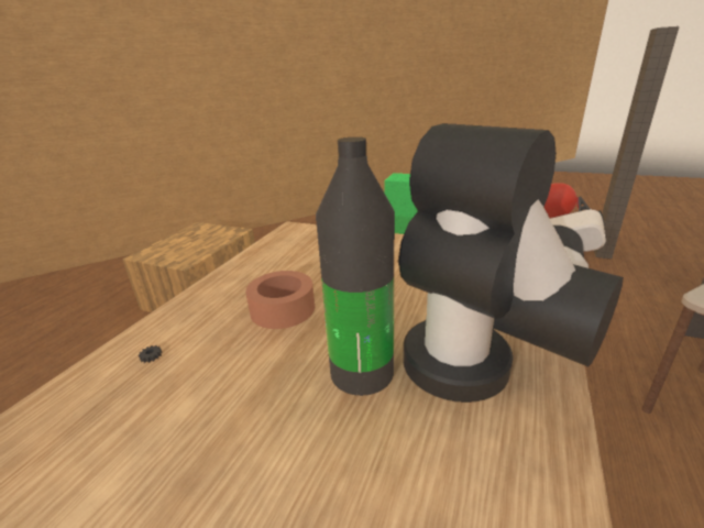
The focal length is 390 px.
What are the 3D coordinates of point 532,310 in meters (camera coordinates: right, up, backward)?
(0.205, -0.053, -0.438)

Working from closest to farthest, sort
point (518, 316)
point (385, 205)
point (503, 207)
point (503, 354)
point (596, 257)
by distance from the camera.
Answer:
point (503, 207)
point (385, 205)
point (518, 316)
point (503, 354)
point (596, 257)

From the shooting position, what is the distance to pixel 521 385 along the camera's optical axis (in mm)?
500

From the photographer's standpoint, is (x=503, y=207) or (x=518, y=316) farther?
(x=518, y=316)

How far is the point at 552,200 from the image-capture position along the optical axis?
656 millimetres

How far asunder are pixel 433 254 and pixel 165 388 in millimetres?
399

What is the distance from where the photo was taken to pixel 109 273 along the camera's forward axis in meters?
2.49

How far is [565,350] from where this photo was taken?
16.91 inches

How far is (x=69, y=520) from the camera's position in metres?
0.37

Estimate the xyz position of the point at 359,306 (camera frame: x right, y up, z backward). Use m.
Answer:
(0.008, -0.048, -0.434)

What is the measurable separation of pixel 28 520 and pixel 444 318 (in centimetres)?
47.2

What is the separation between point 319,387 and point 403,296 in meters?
0.26

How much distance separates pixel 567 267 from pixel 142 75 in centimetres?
273.0

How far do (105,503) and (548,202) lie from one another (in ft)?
2.40

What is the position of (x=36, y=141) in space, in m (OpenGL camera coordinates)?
(-1.840, 0.716, -2.256)

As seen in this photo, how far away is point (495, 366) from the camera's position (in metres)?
0.48

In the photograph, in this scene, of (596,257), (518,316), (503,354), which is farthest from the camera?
(596,257)

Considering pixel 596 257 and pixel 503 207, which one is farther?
pixel 596 257

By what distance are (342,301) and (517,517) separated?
264 mm

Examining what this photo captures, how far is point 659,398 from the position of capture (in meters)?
1.39

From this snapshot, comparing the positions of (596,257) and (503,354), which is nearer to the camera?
(503,354)

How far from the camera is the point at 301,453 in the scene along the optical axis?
426 millimetres

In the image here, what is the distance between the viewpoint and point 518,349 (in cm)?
56.2
